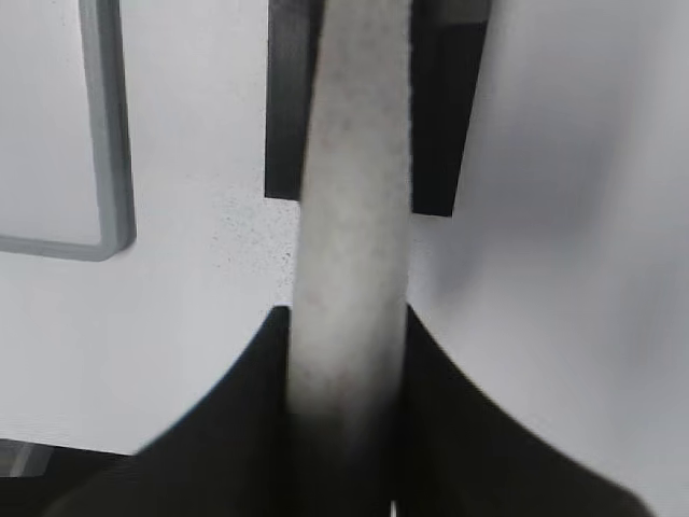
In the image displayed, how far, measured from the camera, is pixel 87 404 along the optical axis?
0.28 meters

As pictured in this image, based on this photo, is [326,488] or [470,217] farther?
[470,217]

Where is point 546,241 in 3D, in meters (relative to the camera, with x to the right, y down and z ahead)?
(0.085, 0.001, 0.227)

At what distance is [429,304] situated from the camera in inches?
9.56

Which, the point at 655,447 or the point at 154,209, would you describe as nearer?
the point at 154,209

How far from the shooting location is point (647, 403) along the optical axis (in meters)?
0.26

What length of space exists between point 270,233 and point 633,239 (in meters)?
0.15

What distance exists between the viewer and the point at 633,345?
0.808ft

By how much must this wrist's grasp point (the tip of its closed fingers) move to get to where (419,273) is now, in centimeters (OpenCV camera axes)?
(3.4, -1.0, 11.5)

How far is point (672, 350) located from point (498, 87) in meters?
0.15

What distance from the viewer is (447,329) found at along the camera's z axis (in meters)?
0.25

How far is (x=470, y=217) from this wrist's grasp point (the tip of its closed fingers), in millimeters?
121

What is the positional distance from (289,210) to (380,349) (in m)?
0.15

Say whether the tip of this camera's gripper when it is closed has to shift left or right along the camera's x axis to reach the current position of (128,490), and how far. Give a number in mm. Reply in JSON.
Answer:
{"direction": "left", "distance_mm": 23}

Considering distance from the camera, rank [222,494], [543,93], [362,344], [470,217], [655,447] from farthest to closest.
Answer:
1. [655,447]
2. [470,217]
3. [543,93]
4. [362,344]
5. [222,494]

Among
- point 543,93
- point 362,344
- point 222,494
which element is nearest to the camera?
point 222,494

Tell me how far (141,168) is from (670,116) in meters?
0.21

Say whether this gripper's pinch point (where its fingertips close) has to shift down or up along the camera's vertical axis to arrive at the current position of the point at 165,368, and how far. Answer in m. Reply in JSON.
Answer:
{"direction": "down", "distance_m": 0.040}

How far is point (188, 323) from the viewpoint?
0.25 meters

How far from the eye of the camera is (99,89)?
0.20 meters

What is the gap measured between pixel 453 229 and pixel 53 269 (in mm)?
183

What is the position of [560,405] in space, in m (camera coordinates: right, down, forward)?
(0.106, 0.082, 0.263)

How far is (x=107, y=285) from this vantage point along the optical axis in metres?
0.25

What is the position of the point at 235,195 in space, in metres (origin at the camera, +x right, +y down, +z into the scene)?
(-0.048, -0.018, 0.225)

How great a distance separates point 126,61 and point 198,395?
0.16m

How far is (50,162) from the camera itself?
21.8 centimetres

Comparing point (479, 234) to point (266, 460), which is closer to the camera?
point (266, 460)
